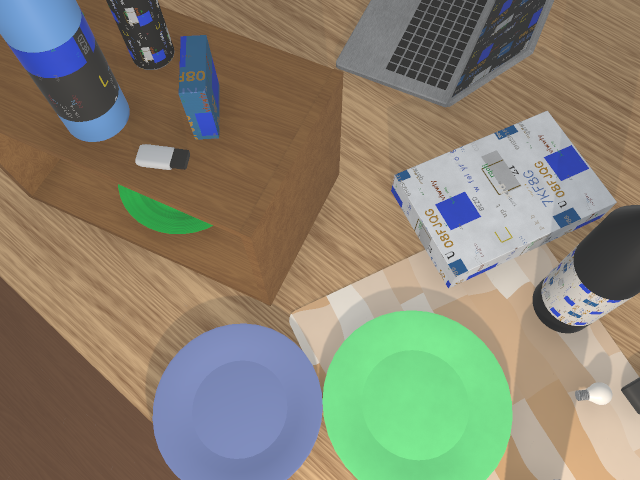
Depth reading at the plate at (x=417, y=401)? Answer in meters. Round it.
0.79 m
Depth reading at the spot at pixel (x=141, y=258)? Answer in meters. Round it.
0.89 m
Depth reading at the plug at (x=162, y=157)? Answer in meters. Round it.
0.66 m
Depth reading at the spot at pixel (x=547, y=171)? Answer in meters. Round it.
0.88 m
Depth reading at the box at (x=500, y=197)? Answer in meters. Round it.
0.86 m
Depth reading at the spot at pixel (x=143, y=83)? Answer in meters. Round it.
0.71 m
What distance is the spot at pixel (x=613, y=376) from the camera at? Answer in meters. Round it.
0.81 m
